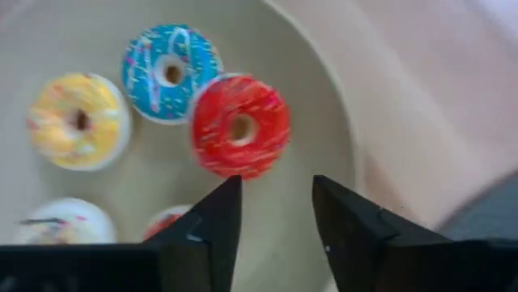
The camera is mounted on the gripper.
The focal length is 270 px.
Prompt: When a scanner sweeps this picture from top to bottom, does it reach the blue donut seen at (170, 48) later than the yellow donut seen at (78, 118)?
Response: no

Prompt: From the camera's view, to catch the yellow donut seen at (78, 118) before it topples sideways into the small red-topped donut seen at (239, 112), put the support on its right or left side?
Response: right

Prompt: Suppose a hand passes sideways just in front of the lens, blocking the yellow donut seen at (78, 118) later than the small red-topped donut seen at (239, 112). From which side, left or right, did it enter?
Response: right

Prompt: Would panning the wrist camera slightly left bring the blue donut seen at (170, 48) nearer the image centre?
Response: yes

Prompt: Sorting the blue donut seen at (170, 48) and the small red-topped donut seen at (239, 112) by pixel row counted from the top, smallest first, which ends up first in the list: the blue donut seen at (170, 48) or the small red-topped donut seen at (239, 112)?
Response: the blue donut

